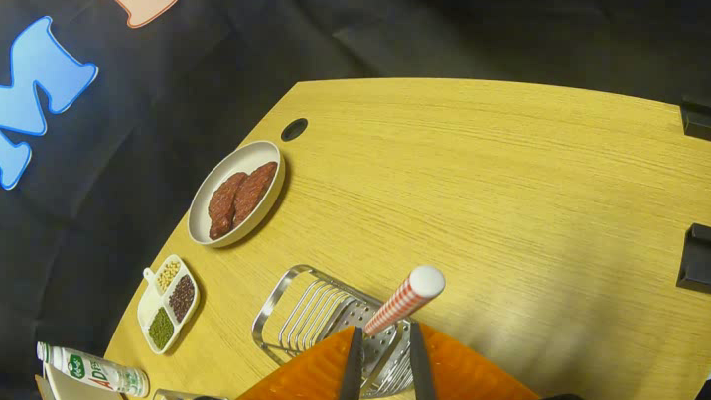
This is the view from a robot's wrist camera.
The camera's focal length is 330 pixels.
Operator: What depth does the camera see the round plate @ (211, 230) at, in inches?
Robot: 16.2 inches
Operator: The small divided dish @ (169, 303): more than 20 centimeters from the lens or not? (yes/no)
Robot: yes
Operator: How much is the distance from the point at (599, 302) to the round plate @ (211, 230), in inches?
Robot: 17.2 inches
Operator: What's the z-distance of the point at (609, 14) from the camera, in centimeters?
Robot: 34.9 centimeters
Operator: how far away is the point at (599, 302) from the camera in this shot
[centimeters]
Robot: 15.5 centimeters
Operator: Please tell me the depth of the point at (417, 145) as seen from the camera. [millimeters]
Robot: 329 millimeters
